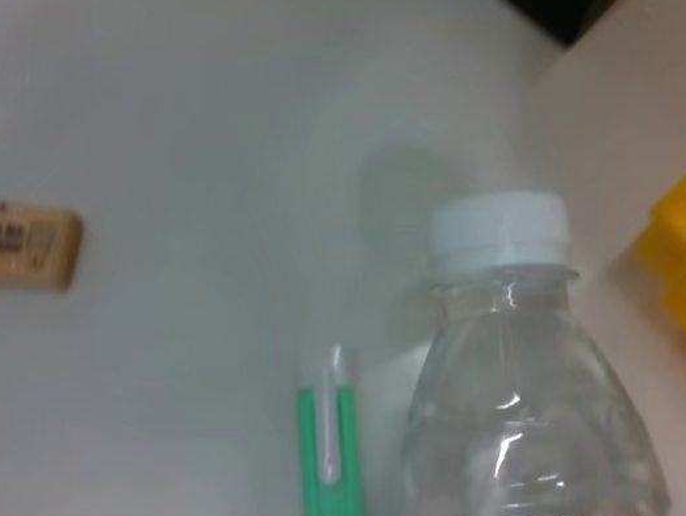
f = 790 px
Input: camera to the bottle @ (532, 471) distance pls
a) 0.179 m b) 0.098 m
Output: a
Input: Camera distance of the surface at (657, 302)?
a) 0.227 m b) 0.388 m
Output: a
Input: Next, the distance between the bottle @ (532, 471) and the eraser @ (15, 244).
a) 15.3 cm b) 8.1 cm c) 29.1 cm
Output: a
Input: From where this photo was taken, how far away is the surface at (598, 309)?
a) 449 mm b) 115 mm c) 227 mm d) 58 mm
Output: c
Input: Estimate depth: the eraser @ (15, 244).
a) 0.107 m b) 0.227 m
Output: b
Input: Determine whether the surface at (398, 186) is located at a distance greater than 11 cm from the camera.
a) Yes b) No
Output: a
